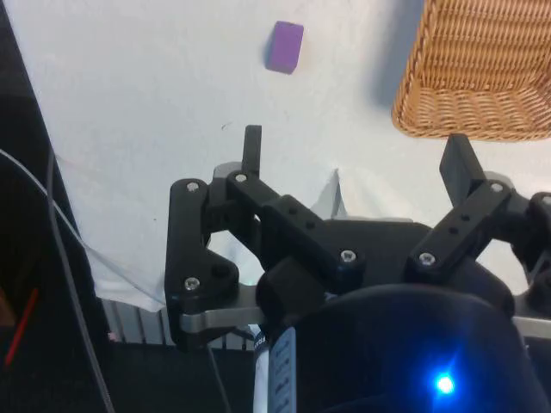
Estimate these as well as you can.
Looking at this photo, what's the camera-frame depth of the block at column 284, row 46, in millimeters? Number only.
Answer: 540
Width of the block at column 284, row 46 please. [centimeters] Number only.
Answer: 2.9
